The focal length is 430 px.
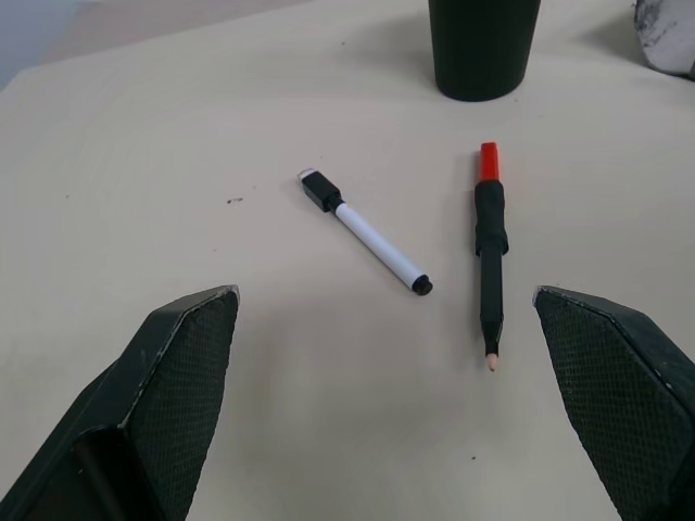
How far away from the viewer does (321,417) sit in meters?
0.163

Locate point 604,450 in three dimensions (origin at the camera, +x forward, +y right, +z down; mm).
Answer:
(75, 46, 33)

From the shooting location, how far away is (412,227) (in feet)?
0.729

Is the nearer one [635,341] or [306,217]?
[635,341]

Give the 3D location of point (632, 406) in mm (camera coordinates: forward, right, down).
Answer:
(68, 46, 23)

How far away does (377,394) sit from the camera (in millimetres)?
168

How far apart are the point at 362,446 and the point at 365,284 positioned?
7.5 centimetres

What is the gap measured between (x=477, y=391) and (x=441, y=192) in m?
0.113

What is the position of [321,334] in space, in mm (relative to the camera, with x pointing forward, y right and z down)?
(190, -11, 32)

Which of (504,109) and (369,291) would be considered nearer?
(369,291)

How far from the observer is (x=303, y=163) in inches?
10.69

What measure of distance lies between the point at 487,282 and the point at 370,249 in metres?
0.061

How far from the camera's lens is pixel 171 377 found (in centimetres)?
6.7

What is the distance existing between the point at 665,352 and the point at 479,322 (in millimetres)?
114

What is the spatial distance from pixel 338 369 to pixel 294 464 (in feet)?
0.136

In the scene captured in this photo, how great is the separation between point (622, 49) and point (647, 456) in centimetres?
31.7

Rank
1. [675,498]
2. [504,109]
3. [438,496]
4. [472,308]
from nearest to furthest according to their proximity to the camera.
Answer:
[675,498]
[438,496]
[472,308]
[504,109]

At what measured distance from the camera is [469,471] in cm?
13.9

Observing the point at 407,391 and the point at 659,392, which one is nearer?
the point at 659,392

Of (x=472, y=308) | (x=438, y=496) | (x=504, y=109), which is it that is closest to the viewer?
(x=438, y=496)

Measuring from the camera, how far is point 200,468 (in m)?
0.077

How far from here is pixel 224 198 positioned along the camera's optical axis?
0.265m

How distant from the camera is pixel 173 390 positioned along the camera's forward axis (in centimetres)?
6.8
